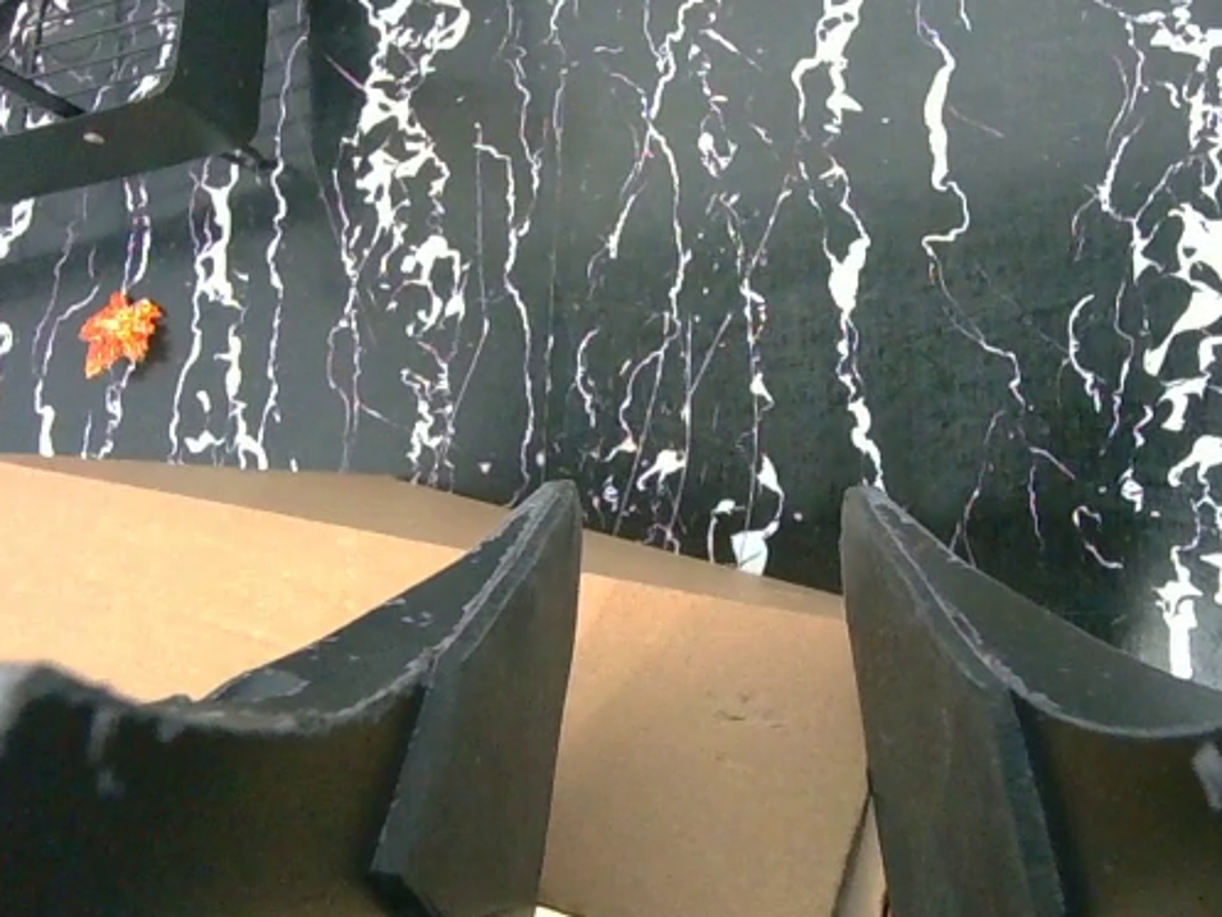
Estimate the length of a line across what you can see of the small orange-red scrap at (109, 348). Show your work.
Real size ≈ 3.8 cm
Opposite edges: (99, 373), (129, 303)
Size in pixels = sqrt((129 - 99)^2 + (373 - 303)^2) = 76 px
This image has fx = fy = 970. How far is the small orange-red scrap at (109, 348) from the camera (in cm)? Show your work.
Depth = focal length * real size / size in pixels = 970 * 3.8 / 76 = 48.5 cm
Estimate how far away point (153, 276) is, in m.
0.49
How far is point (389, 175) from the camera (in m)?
0.45
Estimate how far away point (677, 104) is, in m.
0.40
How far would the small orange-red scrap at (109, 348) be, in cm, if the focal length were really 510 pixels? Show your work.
Depth = focal length * real size / size in pixels = 510 * 3.8 / 76 = 25.5 cm
